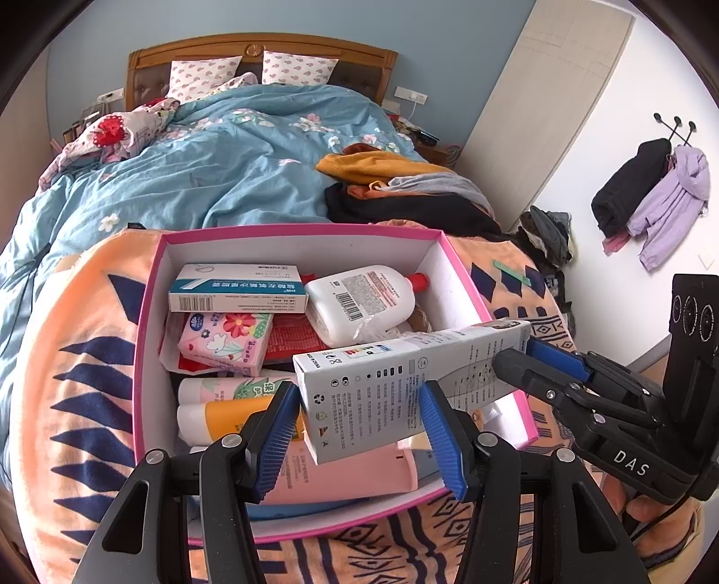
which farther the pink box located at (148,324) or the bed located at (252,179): the bed
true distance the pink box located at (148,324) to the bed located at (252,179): 54.5 centimetres
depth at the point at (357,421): 11.0 centimetres
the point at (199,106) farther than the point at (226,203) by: 30.0 centimetres
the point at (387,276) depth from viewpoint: 28.7 centimetres
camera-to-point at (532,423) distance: 19.1 centimetres
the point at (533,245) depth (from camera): 127.9 centimetres
